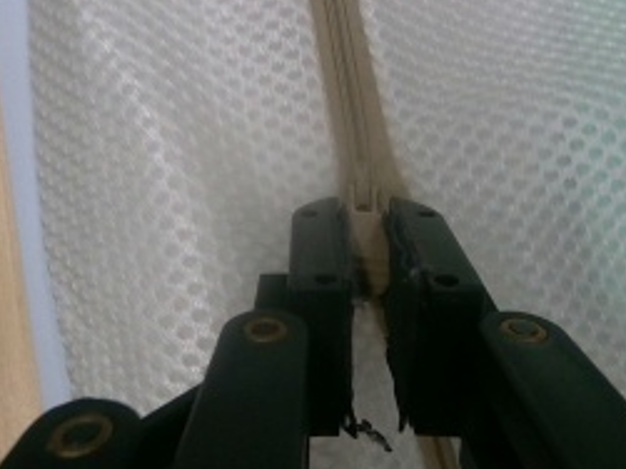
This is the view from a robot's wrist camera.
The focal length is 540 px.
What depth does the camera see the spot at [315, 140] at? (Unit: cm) Depth: 12.7 centimeters.
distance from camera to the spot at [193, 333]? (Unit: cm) The camera is 11.6 centimeters from the spot at [193, 333].
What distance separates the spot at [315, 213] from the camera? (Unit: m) Around 0.104 meters.
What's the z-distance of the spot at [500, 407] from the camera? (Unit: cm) I'd say 6.4 centimeters.
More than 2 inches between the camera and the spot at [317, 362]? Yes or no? yes
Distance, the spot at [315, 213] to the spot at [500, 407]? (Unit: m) I'd say 0.051 meters.
